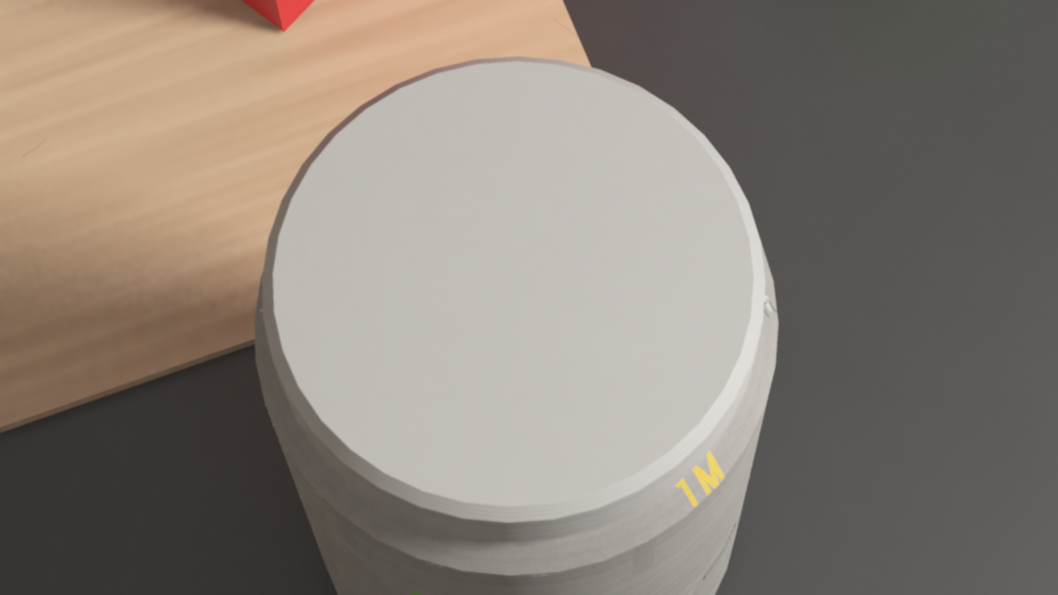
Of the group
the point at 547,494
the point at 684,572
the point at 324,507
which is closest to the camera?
the point at 547,494

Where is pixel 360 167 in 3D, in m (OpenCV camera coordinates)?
(-0.027, -0.021, 0.378)

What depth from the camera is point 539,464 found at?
0.358 m

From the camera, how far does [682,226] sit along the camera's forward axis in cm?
37.3

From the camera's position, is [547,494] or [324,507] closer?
[547,494]

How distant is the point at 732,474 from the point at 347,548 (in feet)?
0.224

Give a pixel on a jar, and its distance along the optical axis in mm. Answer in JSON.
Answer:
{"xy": [518, 338], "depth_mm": 366}

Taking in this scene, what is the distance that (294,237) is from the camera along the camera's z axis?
14.69 inches

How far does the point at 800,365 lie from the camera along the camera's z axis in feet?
1.635

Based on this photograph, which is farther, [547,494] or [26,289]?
[26,289]

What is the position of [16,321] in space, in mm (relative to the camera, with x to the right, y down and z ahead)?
(-111, 5, 502)

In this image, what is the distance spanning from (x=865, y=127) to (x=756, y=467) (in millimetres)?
84

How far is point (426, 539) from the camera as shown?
372mm

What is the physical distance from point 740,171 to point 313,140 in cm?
9.5

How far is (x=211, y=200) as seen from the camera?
51.2 centimetres

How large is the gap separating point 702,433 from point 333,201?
2.78 inches

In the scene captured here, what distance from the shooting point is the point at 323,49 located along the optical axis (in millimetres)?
526

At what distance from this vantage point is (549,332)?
1.202ft
